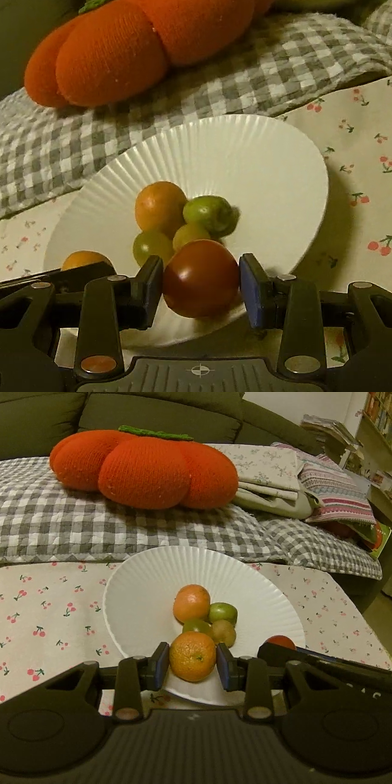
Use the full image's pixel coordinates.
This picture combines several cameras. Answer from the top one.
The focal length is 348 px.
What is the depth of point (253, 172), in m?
0.255
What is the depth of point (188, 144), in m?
0.303
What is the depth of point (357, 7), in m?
0.444
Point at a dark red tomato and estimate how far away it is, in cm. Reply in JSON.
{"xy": [201, 277], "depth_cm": 12.7}
